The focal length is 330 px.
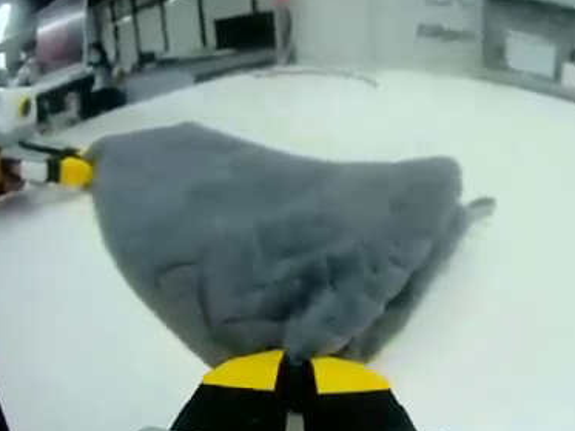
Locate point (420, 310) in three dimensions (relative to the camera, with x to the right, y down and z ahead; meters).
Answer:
(0.070, 0.051, 0.159)

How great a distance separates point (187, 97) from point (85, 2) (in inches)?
15.40

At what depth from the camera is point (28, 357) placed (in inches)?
5.26

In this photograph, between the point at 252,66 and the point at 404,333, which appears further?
the point at 252,66

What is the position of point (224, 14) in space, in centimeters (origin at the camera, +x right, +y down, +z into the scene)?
(-84.8, -269.5, 375.7)

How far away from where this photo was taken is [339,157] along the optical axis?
343 millimetres

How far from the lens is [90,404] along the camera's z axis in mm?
117

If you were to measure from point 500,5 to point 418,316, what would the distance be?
2.741 m

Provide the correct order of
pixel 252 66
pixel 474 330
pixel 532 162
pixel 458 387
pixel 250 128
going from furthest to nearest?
pixel 252 66, pixel 250 128, pixel 532 162, pixel 474 330, pixel 458 387

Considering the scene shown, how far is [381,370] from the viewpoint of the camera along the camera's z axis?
132mm

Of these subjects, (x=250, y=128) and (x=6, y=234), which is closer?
(x=6, y=234)

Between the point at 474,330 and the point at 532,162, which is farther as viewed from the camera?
the point at 532,162

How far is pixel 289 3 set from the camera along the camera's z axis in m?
2.523

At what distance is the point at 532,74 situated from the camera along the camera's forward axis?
160.7cm

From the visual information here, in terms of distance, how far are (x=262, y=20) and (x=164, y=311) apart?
3.526 m

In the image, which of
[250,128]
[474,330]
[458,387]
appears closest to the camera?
[458,387]

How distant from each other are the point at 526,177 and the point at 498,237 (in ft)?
0.444

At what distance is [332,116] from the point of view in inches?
19.59

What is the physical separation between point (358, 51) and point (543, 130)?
2.430 m

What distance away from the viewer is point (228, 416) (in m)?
0.070

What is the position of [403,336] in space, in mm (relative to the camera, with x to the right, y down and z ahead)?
(57, 60, 147)

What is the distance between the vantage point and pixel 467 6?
189.2cm

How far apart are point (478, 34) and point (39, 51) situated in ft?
9.011
